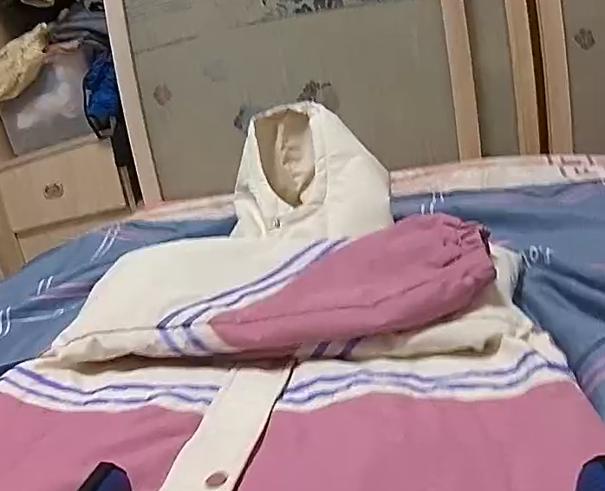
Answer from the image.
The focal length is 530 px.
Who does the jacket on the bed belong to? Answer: The photo can't tell me that.
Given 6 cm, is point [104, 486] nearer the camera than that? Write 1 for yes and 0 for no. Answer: 0
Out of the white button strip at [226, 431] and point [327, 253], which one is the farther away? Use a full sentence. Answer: Between point [327, 253] and the white button strip at [226, 431], the one that lies farther from the camera is point [327, 253].
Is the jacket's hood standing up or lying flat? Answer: It's standing up.
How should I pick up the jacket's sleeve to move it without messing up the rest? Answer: Pinch the fabric near the gathered cuff and lift it gently so the rest of the jacket stays flat.
